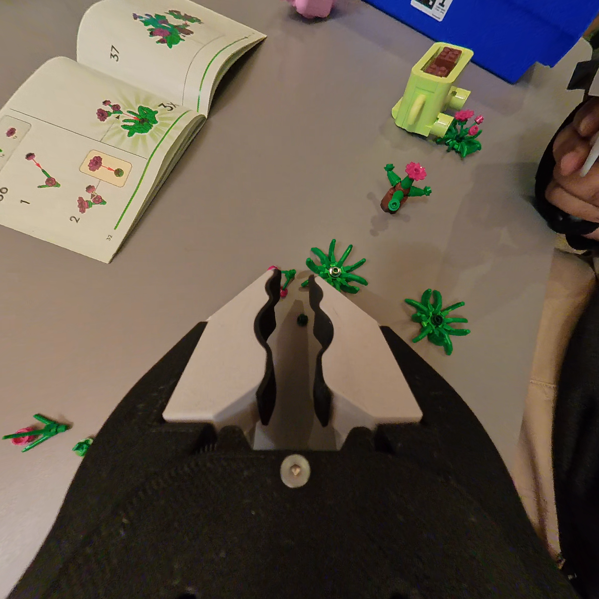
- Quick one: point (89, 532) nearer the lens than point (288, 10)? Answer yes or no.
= Yes
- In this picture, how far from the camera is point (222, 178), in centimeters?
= 18.7
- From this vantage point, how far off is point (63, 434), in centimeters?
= 12.3
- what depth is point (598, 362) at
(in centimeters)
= 18.9
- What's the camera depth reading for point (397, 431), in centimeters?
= 6.1
